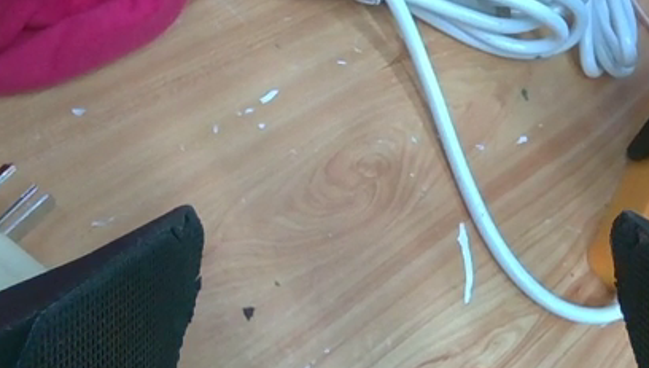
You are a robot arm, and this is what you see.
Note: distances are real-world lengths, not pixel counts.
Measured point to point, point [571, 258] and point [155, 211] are 0.187 meters apart.
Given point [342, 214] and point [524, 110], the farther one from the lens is point [524, 110].
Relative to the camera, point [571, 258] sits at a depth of 0.312 meters.
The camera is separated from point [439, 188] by 0.295 meters.
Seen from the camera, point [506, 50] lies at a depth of 0.319 meters.
